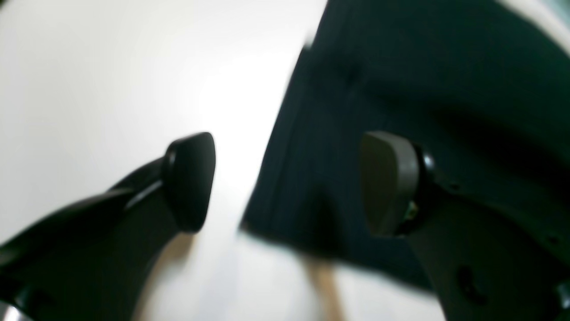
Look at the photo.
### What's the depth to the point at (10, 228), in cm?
13.5 centimetres

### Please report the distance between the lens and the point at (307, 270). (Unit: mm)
165 millimetres

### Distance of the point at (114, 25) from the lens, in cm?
18.9 centimetres

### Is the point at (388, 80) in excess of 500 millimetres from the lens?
no

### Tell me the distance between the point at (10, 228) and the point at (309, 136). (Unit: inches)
7.6 inches

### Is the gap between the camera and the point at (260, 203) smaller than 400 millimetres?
yes

